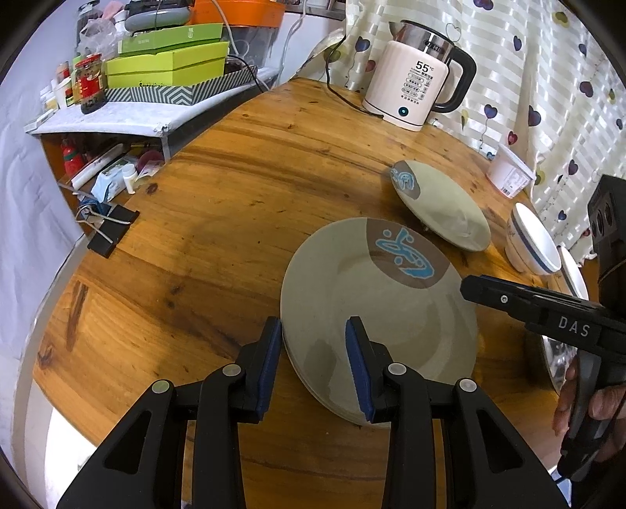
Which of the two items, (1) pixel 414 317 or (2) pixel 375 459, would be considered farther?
(1) pixel 414 317

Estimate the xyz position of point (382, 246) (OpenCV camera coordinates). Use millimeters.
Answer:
(55, -13, 180)

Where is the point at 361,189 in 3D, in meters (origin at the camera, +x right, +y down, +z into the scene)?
(0.054, -0.078, 0.244)

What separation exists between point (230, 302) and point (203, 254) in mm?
43

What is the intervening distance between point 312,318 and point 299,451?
0.266 ft

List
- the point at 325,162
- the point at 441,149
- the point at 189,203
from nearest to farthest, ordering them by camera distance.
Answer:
the point at 189,203 < the point at 325,162 < the point at 441,149

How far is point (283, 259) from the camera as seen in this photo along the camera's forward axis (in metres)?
0.175

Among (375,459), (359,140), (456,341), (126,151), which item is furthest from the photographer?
(126,151)

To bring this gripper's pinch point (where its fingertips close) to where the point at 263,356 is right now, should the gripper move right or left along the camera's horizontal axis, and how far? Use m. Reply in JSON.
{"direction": "left", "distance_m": 0.018}

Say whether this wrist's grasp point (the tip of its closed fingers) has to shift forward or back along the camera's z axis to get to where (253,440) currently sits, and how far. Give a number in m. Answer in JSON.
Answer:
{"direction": "back", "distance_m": 0.026}

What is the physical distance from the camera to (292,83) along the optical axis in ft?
1.476

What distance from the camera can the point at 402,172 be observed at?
0.258 meters

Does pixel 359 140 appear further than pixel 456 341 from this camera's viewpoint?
Yes

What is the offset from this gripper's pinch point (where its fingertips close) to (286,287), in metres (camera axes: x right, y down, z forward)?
(-0.013, -0.021, 0.004)

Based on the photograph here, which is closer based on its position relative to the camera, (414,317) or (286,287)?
(286,287)

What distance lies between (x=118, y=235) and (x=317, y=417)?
19.9 centimetres

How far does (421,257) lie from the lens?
0.593 feet

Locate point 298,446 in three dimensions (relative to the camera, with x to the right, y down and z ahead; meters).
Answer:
(-0.007, 0.105, 0.108)

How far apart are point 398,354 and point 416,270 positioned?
0.070 meters

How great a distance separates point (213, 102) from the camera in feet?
1.105

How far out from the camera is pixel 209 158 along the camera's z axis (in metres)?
0.224

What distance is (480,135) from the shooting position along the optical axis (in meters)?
0.524

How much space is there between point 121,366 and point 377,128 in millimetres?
469

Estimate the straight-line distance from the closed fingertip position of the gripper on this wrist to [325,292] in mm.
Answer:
26

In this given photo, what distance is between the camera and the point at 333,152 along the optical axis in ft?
0.911

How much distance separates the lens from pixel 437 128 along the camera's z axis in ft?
1.713

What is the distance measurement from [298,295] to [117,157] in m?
0.794
